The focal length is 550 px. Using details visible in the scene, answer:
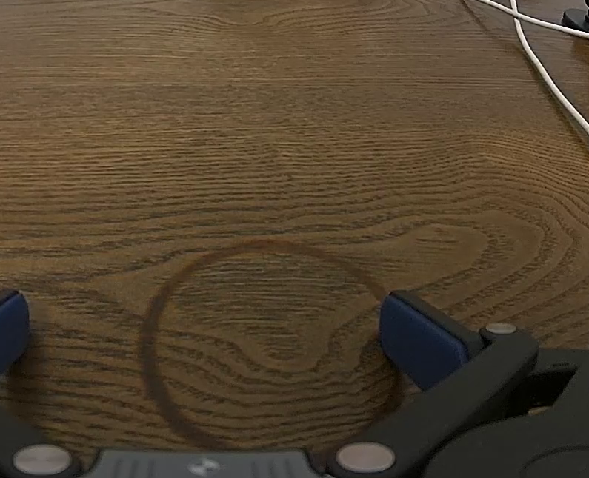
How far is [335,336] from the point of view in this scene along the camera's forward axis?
0.17 meters

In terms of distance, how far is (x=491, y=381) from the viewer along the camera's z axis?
0.08m

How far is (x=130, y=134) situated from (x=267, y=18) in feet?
0.47

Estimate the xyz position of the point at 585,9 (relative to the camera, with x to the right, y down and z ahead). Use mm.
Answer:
(274, -195, 425)

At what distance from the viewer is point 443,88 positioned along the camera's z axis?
10.99 inches

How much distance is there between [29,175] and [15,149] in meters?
0.02

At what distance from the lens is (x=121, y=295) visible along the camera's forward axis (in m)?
0.17

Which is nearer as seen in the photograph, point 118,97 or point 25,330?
point 25,330

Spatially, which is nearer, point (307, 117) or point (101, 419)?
point (101, 419)

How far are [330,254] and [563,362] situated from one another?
110 millimetres

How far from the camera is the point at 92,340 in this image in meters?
0.15

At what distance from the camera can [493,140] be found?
250 millimetres

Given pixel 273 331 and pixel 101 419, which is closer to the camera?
pixel 101 419

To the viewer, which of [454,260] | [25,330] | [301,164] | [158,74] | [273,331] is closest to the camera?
[25,330]

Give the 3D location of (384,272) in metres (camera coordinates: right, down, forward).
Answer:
(0.030, 0.012, 0.186)

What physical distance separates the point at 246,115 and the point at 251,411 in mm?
142

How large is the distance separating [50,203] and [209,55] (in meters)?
0.13

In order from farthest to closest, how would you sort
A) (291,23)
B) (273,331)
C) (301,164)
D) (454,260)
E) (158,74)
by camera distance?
(291,23) → (158,74) → (301,164) → (454,260) → (273,331)

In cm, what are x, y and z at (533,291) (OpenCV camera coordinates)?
(8.6, 2.0, 18.6)

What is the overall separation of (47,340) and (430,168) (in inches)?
6.43

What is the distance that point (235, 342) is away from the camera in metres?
0.16

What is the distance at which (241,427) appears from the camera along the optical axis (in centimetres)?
14.1

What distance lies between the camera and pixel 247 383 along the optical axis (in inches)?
5.96
